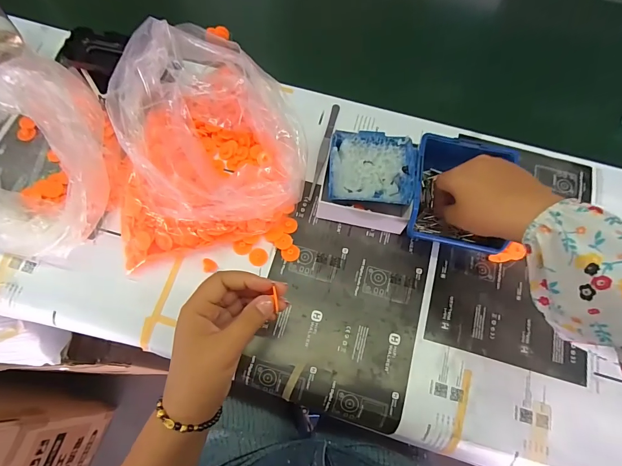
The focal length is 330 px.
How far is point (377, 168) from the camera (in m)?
0.38
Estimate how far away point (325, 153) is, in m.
0.44
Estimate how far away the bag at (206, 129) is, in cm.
38.8
